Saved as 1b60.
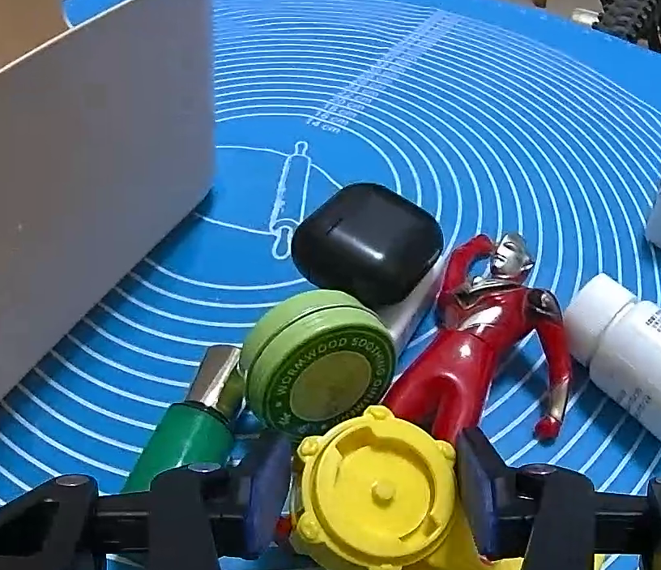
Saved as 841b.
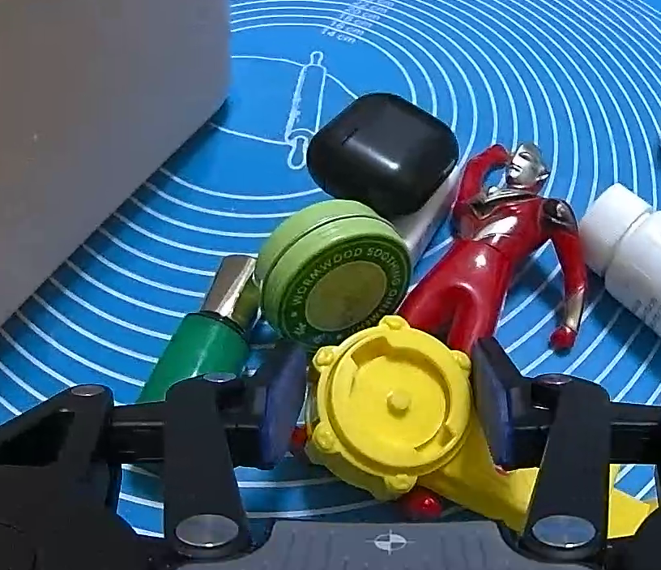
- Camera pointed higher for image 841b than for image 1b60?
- No.
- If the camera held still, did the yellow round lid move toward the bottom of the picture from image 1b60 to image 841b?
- No.
